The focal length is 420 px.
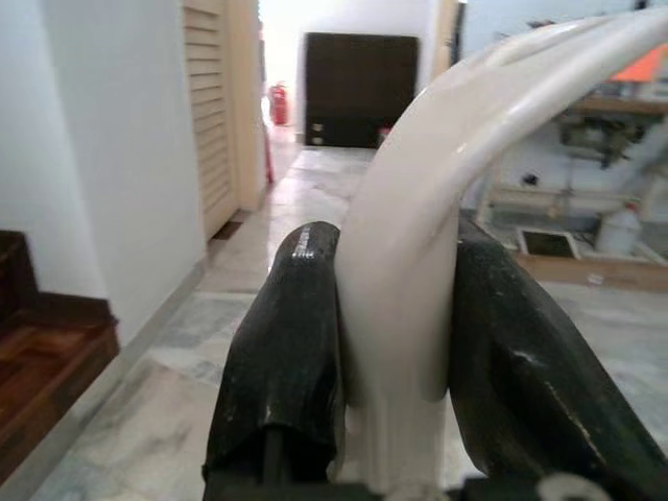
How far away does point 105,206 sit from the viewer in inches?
38.08

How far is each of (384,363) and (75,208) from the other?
3.347ft

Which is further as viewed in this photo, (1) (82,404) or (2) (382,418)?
(1) (82,404)

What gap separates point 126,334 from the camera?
3.571ft

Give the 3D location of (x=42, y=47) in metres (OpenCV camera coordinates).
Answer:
(-0.558, -0.375, 0.807)

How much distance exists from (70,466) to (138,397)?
0.194 metres

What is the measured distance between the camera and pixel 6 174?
35.59 inches

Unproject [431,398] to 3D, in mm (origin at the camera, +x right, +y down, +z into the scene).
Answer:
(17, 27, 75)

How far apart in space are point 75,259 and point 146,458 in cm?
46.8

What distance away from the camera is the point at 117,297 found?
103.5 centimetres

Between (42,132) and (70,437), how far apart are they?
0.648 m

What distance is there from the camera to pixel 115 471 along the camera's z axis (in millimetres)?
867

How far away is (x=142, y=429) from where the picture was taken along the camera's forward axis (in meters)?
0.953

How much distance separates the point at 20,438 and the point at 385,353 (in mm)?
995

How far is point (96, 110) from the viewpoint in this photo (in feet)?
3.016

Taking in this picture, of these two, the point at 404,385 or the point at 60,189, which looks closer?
the point at 404,385

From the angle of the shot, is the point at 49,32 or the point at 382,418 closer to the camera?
the point at 382,418

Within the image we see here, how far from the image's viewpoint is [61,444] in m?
0.882

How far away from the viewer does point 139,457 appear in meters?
0.894

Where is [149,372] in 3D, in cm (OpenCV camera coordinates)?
(-49.1, 34.0, 111.8)
